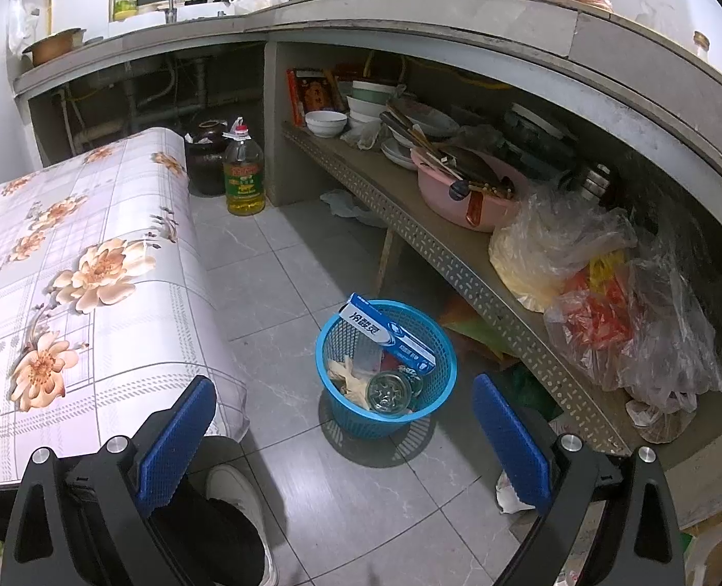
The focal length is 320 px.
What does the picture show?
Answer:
A gripper's view of a blue basket on a tiled floor, between a table with a flowered cloth and a shelf crowded with bowls, utensils and plastic bags.
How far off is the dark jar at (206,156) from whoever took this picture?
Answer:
106.9 centimeters
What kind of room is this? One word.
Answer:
Kitchen
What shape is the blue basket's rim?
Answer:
The blue basket's rim is round.
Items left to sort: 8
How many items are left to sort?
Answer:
There are 8 items left to sort.
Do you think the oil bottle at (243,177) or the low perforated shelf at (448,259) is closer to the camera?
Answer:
the low perforated shelf
